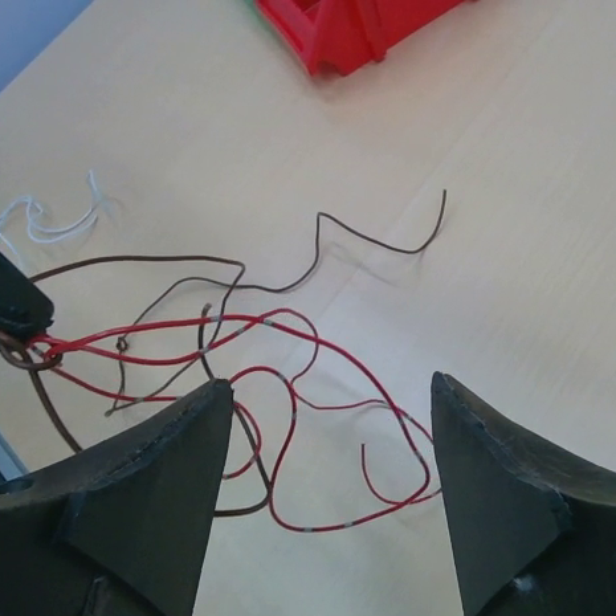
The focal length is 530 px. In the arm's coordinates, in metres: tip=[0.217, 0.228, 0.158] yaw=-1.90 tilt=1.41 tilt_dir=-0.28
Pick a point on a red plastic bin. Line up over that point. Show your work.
Red plastic bin: at (341, 33)
Spot straight below the gripper: (419, 489)
Gap right in the image ≈ -0.023 m
Gap up in the image ≈ 0.312 m
Image right, in the arm's axes = (cos(yaw), sin(yaw)) = (cos(-1.90), sin(-1.90)) = (-0.323, -0.946)
Image up, in the arm's axes = (-sin(yaw), cos(yaw)) = (0.946, -0.323)
Move = gap right · image right + gap up · image up = -0.023 · (-0.323, -0.946) + 0.312 · (0.946, -0.323) = (0.303, -0.079) m
Goal = tip + move = (0.217, 0.228) + (0.303, -0.079) = (0.520, 0.149) m
Length of the move = √(0.303² + (-0.079)²) = 0.313 m
Lined up already (within 0.02 m)? 0.313 ≥ 0.02, so no
